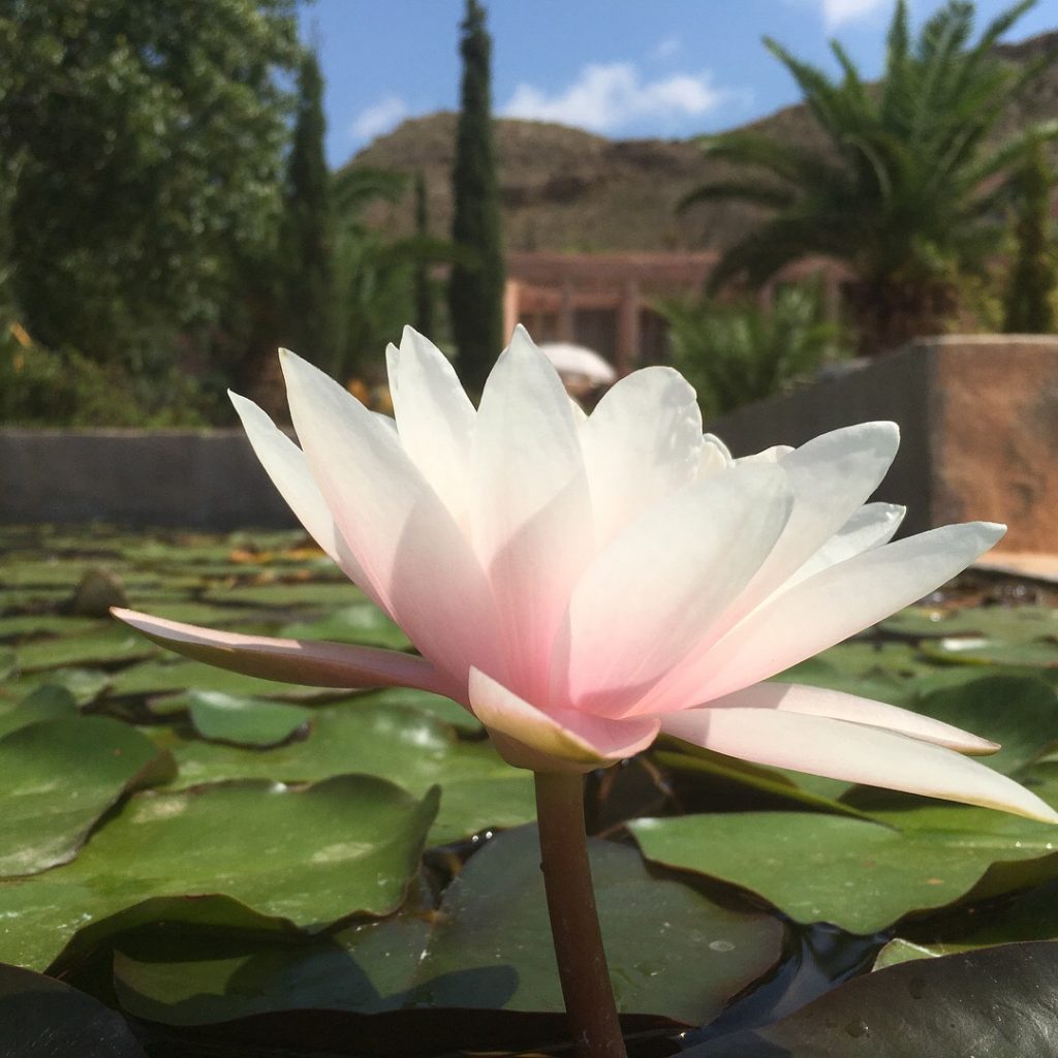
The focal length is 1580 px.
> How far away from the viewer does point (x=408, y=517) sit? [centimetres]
28.7 centimetres.
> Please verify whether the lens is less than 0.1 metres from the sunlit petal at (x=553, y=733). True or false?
false
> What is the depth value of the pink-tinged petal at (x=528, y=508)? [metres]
About 0.287 metres.
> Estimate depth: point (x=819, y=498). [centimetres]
The depth is 28.9 centimetres.
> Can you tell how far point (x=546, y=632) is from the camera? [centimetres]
It's about 28.8 centimetres away.
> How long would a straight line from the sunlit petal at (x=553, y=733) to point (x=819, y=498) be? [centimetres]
6.5 centimetres or so.
